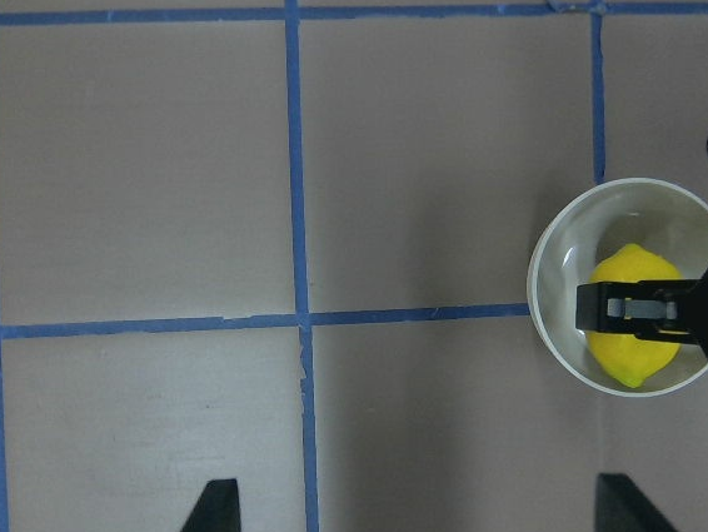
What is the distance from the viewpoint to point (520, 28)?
1.533 ft

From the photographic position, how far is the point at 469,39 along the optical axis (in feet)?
1.53

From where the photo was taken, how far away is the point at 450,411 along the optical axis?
1.518 ft

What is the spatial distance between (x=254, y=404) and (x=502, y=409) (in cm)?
19.9

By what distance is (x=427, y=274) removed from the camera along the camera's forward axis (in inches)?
18.26

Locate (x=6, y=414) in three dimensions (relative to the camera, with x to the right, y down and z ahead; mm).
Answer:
(-271, 116, 456)

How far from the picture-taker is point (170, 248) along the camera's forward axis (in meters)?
0.46

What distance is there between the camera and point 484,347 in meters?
0.46

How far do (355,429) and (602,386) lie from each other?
18.9 cm

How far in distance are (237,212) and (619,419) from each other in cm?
35.2

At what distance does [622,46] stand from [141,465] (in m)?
0.51

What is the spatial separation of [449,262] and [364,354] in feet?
0.33

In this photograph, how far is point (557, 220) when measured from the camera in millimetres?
392

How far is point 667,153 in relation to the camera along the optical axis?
1.540 ft

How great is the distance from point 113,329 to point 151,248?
7.0cm

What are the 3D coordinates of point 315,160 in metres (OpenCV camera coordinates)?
(-0.030, -0.083, 0.463)

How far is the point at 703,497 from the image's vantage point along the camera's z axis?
18.34 inches

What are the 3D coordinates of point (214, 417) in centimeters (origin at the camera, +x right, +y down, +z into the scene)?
(-11.0, 12.0, 45.9)
